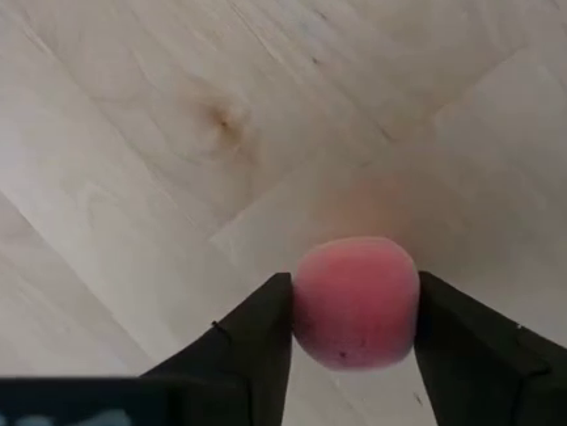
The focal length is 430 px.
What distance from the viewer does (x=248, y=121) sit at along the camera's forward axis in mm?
111

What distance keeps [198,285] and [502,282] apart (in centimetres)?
8.5

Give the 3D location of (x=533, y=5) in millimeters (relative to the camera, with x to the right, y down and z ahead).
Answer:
(53, -44, 86)

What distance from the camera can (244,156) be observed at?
114mm

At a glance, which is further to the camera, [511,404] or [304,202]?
[304,202]

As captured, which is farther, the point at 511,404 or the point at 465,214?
the point at 465,214

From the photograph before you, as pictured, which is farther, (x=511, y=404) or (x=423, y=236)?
(x=423, y=236)

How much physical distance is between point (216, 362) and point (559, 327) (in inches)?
3.56

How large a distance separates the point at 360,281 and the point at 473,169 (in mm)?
39

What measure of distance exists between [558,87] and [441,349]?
0.204ft

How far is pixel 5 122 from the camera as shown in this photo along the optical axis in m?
0.13

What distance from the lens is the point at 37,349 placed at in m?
0.16

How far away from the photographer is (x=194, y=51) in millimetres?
109

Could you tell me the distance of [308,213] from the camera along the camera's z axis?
0.11 meters

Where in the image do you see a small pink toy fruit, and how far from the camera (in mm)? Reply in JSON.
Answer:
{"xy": [355, 294], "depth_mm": 90}

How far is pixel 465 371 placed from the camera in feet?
0.23

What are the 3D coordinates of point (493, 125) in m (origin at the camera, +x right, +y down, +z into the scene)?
(0.048, -0.020, 0.095)

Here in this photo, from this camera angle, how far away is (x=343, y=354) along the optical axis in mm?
92
